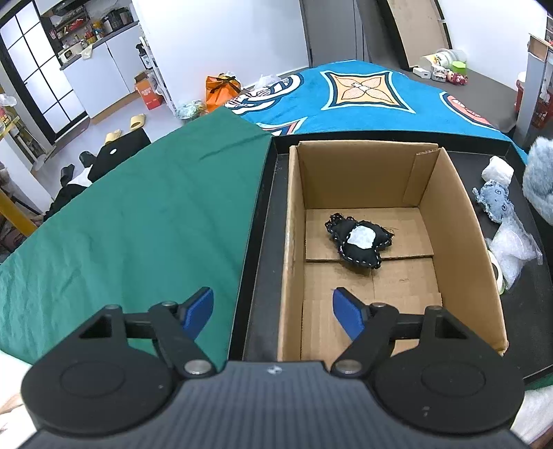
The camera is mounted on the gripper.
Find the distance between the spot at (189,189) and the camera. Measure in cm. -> 39.2 cm.
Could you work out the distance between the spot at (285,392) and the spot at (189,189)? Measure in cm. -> 38.2 cm.
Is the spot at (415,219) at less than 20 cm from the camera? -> No.
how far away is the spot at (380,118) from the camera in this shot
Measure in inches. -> 15.9 in.
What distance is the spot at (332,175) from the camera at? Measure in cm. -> 25.5 cm.
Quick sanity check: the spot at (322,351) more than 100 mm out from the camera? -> Yes.
